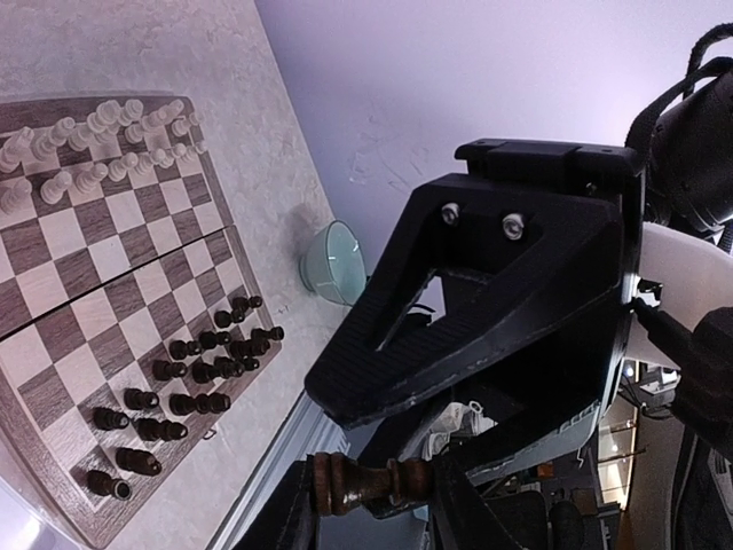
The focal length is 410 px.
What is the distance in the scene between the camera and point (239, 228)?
1.465 ft

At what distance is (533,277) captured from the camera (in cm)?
8.1

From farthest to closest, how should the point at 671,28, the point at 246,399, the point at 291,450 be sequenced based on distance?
1. the point at 671,28
2. the point at 291,450
3. the point at 246,399

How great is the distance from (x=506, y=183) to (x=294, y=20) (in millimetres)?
707

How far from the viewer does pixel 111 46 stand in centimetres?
29.1

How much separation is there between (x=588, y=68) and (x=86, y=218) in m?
0.72

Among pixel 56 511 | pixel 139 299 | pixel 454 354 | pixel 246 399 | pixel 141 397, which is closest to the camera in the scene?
pixel 454 354

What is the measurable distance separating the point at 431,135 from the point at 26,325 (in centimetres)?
64.9

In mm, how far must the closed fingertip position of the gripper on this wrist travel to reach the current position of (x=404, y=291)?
48

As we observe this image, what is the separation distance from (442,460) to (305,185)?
576 mm

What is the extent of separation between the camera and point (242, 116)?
490mm

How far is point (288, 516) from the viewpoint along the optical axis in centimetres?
6.7

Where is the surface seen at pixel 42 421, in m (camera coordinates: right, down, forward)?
(-0.190, 0.085, 0.172)

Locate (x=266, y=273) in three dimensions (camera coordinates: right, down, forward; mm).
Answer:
(-121, -2, 475)

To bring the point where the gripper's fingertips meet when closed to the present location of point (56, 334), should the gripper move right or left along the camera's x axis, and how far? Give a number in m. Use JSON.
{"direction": "left", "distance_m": 0.193}

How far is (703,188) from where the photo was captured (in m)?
0.12

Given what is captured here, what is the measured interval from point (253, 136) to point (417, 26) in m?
0.35

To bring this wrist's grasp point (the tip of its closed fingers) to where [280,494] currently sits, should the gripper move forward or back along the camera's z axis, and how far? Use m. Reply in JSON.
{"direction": "back", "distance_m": 0.020}

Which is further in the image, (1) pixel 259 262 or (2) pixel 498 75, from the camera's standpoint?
(2) pixel 498 75

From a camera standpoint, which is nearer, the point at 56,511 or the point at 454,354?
the point at 454,354

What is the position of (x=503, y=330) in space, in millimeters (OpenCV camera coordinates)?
(28, 11, 79)

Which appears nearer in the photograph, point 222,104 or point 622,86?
point 222,104

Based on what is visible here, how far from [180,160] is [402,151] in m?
0.45

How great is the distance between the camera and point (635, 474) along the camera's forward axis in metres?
3.38

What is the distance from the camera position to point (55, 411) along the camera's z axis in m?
0.18

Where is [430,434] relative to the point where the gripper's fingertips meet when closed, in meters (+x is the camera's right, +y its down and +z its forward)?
(0.138, 0.305, 0.757)

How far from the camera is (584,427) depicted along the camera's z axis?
4.49 inches
